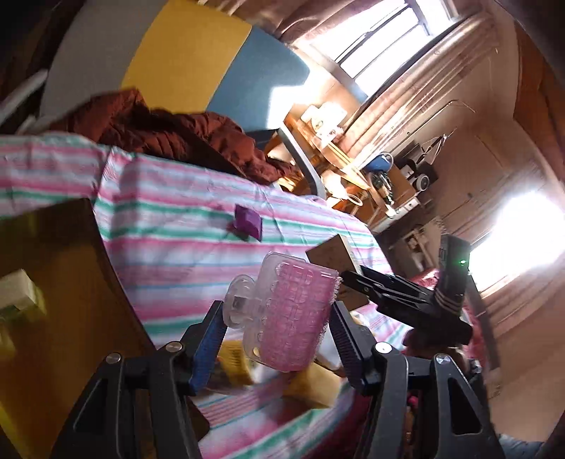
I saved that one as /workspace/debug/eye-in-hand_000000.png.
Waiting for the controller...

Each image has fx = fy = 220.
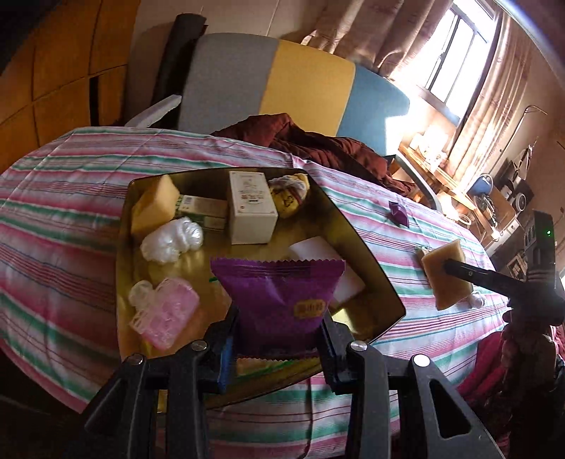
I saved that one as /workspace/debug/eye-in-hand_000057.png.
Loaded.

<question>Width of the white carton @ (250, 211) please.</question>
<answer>55 millimeters</answer>
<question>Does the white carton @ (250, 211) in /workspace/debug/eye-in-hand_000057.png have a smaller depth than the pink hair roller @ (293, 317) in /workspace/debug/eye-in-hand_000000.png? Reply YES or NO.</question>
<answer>NO</answer>
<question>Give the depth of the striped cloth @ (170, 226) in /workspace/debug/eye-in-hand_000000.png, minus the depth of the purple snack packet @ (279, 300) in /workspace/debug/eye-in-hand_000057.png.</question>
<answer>201 millimeters</answer>
